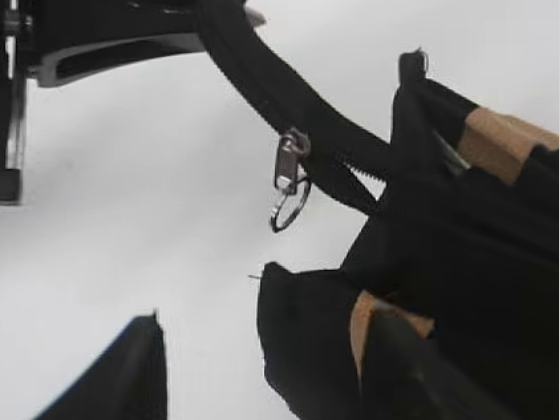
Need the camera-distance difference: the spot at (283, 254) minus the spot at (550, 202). About 194mm.
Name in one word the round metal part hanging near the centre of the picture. Ring
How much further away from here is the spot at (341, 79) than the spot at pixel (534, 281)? About 262mm.
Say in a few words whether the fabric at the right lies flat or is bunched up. Bunched up and folded
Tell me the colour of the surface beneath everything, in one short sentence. The surface is white.
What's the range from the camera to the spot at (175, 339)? About 414mm.
